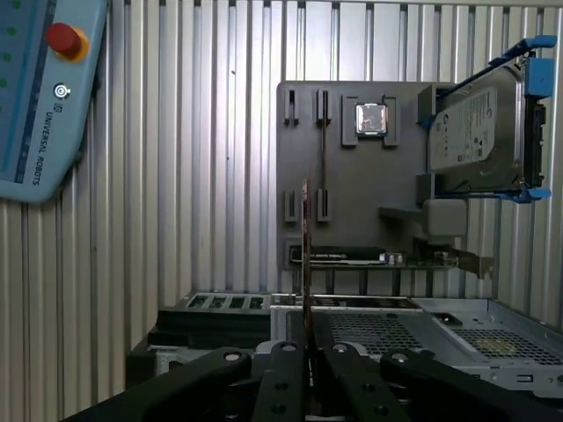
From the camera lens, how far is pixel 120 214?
400mm

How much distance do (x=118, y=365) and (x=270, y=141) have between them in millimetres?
319

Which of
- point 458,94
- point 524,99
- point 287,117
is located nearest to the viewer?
point 524,99

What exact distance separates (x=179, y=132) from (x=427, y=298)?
34.8 cm

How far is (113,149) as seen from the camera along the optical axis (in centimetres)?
39.7

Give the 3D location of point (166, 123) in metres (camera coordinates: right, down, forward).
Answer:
(-0.132, -0.105, 0.397)

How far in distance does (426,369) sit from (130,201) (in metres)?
0.38

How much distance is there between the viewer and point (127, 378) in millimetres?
236

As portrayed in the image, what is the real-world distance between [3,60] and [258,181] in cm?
29.6

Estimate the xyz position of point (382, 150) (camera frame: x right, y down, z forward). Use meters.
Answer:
(0.114, -0.073, 0.395)

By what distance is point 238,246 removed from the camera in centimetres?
40.4

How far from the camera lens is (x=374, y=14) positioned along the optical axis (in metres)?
0.40

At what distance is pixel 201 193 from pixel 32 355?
27.9 cm

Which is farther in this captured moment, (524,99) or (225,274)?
(225,274)

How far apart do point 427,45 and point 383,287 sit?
0.937 ft

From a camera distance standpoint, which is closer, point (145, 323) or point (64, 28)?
point (64, 28)

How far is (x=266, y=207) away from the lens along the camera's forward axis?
40.2 centimetres

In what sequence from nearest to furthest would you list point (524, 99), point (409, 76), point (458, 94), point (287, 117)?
point (524, 99) < point (458, 94) < point (287, 117) < point (409, 76)

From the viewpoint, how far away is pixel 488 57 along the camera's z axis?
0.40 m

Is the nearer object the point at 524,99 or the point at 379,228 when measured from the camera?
the point at 524,99

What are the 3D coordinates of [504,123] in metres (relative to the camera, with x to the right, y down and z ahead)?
(0.172, -0.071, 0.267)

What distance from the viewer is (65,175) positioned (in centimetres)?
39.6

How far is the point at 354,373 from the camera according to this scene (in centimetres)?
9.5
